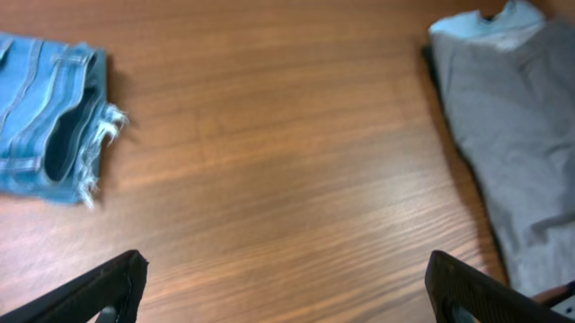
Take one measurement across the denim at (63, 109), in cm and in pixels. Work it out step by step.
Real size ≈ 21.0 cm
Opposite edges: (63, 43), (63, 202)
Size in the image = 202 - 43 = 159 px
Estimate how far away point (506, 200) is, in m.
0.47
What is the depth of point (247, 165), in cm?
44.2
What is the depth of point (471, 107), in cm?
53.5
